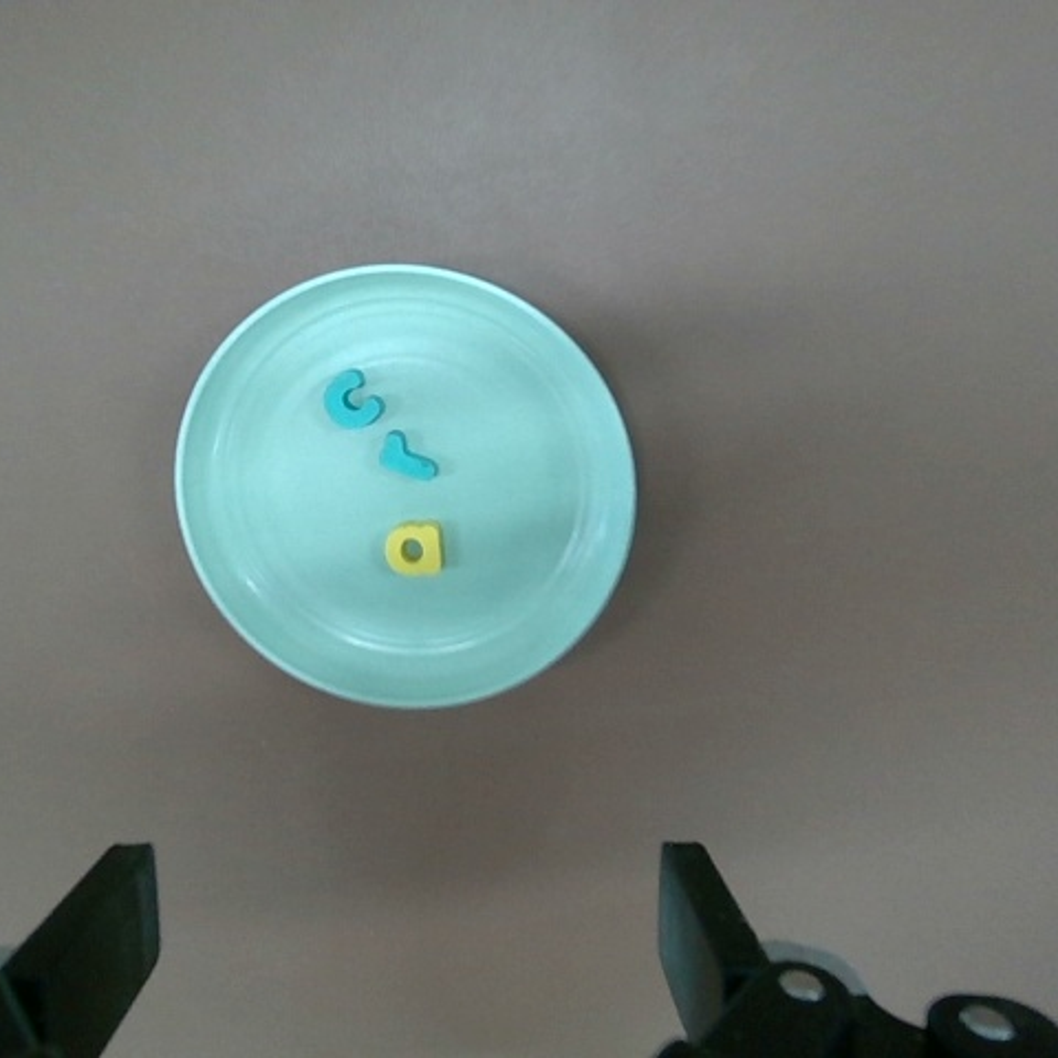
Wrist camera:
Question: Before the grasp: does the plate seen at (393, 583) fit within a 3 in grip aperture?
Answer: No.

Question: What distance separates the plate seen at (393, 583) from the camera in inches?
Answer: 15.5

